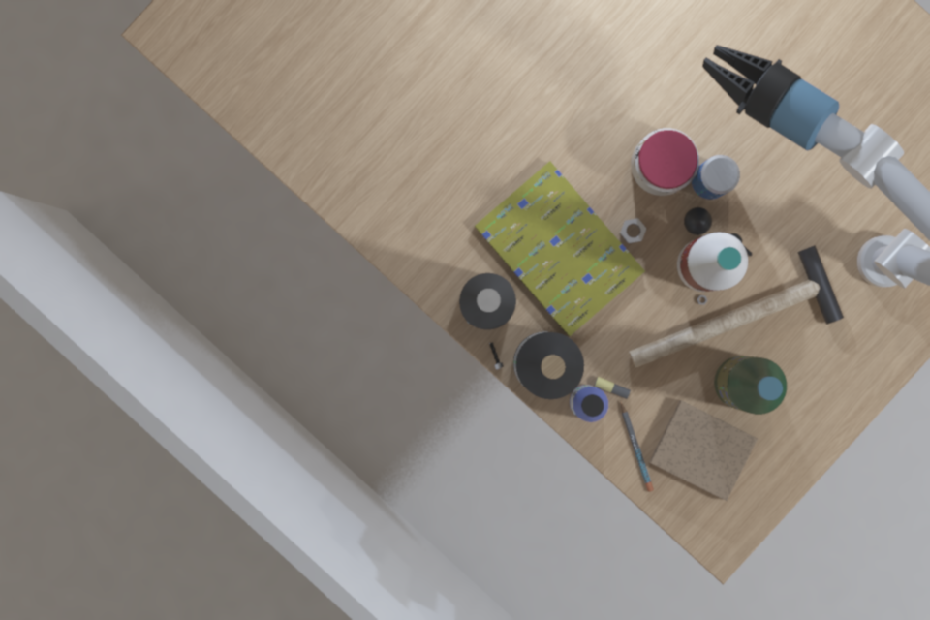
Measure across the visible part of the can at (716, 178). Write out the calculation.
Real size ≈ 5.1 cm
Endpoints: (705, 161), (726, 193)
Apparent size = √((726 - 705)² + (193 - 161)²) = 38 px
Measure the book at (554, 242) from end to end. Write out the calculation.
Real size ≈ 20.3 cm
Endpoints: (512, 194), (606, 303)
Apparent size = √((606 - 512)² + (303 - 194)²) = 144 px
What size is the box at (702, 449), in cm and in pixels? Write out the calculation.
Real size ≈ 12.0 cm
Endpoints: (665, 431), (741, 469)
Apparent size = √((741 - 665)² + (469 - 431)²) = 85 px
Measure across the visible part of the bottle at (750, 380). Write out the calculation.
Real size ≈ 7.3 cm
Endpoints: (743, 411), (757, 358)
Apparent size = √((757 - 743)² + (411 - 358)²) = 55 px
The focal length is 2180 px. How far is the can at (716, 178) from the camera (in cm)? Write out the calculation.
Depth = focal length × real size / apparent size = 2180 × 5.1 / 38 = 292.6 cm
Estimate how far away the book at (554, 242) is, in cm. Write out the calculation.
Depth = focal length × real size / apparent size = 2180 × 20.3 / 144 = 307.3 cm
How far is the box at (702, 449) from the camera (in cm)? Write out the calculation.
Depth = focal length × real size / apparent size = 2180 × 12.0 / 85 = 307.8 cm
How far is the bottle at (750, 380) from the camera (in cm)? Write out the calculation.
Depth = focal length × real size / apparent size = 2180 × 7.3 / 55 = 289.3 cm
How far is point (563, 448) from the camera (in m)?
3.792
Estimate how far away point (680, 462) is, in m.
3.051
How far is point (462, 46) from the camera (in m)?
3.080
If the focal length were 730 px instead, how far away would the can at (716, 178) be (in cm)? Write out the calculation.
Depth = focal length × real size / apparent size = 730 × 5.1 / 38 = 98.0 cm
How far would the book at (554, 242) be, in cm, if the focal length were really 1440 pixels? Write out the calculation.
Depth = focal length × real size / apparent size = 1440 × 20.3 / 144 = 203.0 cm
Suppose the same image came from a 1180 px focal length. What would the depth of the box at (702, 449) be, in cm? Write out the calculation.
Depth = focal length × real size / apparent size = 1180 × 12.0 / 85 = 166.6 cm
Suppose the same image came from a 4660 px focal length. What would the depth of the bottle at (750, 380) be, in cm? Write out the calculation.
Depth = focal length × real size / apparent size = 4660 × 7.3 / 55 = 618.5 cm
